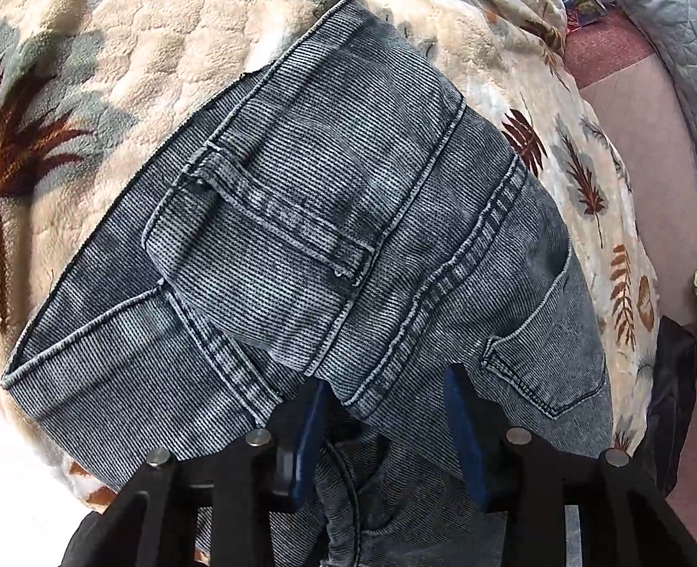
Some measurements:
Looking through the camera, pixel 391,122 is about 106 millimeters away.
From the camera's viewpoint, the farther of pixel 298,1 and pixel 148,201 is pixel 298,1.
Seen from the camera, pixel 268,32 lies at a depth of 129 millimeters.
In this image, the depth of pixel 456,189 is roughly 115 millimeters.
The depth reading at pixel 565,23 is 347 millimeters.
